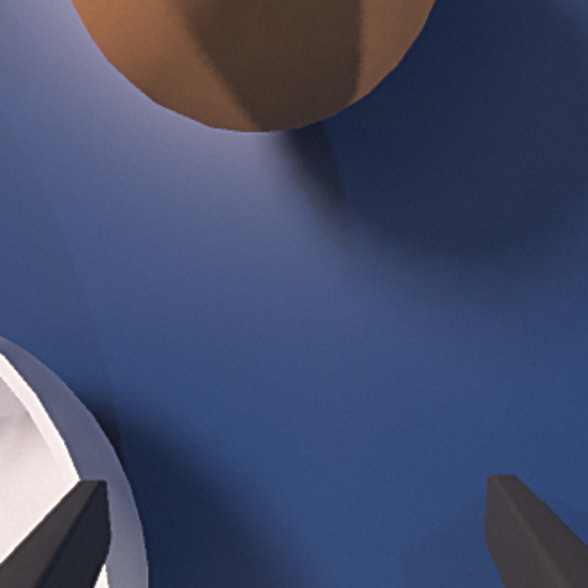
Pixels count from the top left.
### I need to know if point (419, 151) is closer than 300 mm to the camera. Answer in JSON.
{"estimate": true}

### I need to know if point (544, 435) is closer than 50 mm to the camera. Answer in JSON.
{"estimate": false}

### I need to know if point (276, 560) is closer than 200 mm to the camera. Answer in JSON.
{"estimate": true}

